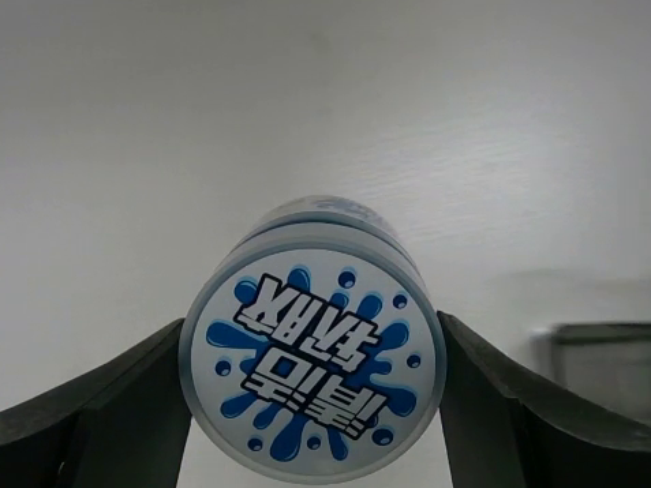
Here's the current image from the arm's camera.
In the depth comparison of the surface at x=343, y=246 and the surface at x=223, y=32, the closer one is the surface at x=343, y=246.
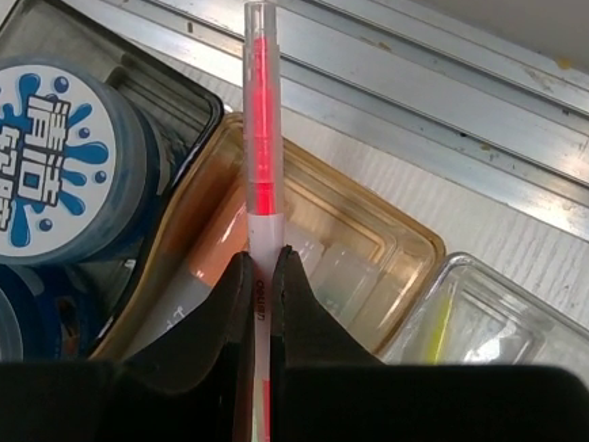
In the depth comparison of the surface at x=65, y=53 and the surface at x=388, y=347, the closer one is the surface at x=65, y=53.
